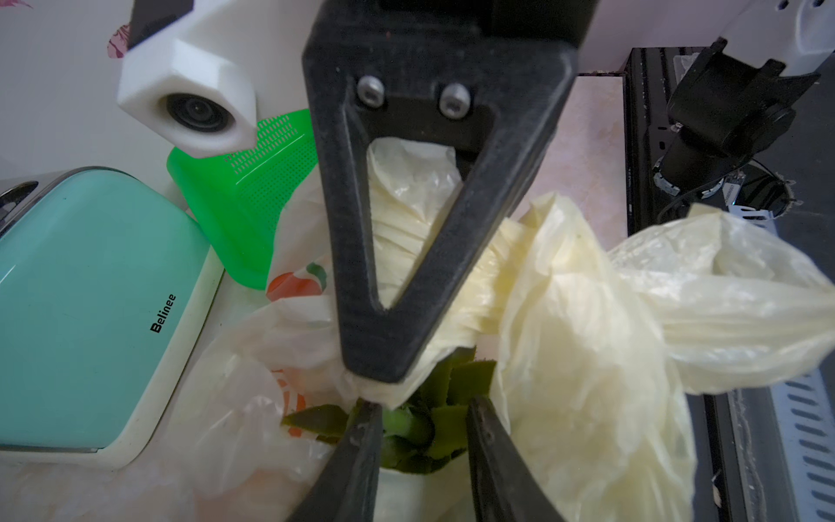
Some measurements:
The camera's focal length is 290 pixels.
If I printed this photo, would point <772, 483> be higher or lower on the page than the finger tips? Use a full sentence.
Point <772, 483> is lower in the photo.

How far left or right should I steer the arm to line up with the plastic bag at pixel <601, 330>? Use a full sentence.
The TCP must translate sideways to align with the plastic bag at pixel <601, 330>, by 46 mm right.

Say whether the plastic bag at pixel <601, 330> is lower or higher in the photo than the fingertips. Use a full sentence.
In the photo, the plastic bag at pixel <601, 330> appears higher than the fingertips.

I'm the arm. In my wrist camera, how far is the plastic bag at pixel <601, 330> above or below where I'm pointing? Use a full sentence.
On the wrist cam picture, the plastic bag at pixel <601, 330> is away from where the fingers aim, vertically, by 37 mm up.

